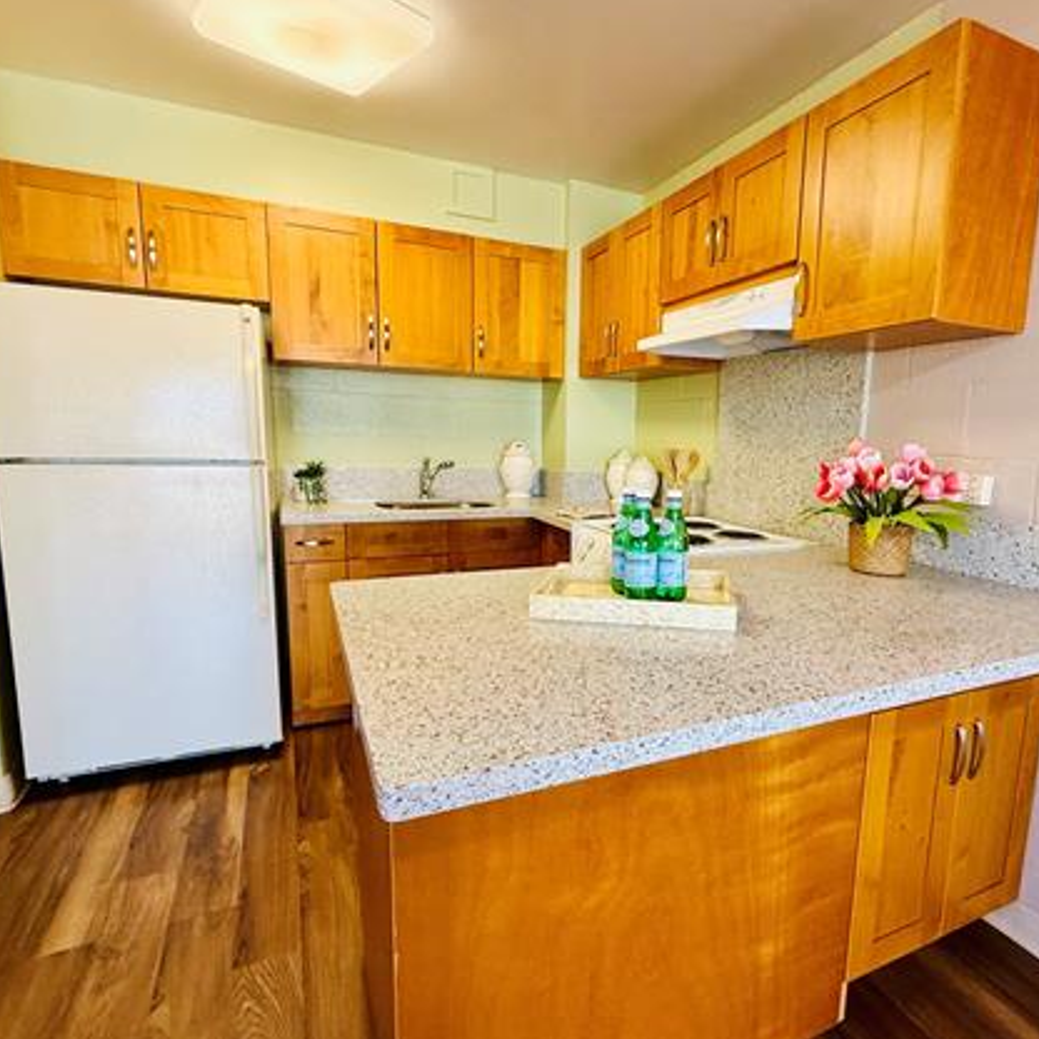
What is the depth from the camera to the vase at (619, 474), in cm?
300.0
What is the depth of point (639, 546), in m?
1.312
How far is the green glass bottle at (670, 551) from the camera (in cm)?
134.2
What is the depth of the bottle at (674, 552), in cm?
134.2
